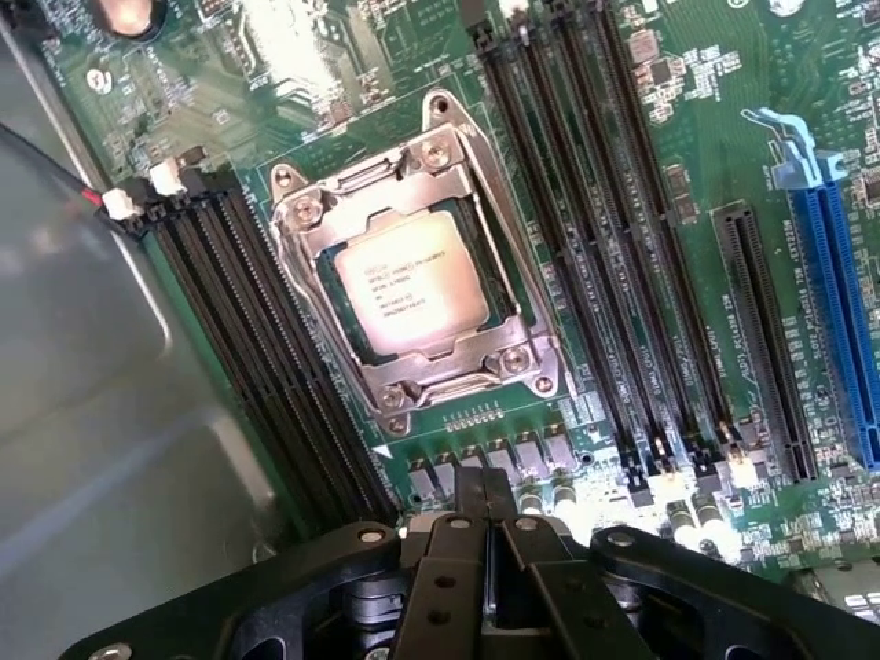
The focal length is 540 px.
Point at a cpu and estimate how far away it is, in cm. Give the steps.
Position in the image: (414, 285)
Opposite edges: (354, 310), (472, 259)
Span in the image = √((472 - 354)² + (310 - 259)²) = 129 px
Physical span ≈ 4.3 cm
Depth = focal length · physical span / span in the image = 540 · 4.3 / 129 = 18.0 cm
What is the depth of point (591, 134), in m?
0.153
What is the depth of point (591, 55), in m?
0.146
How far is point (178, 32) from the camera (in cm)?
17.0
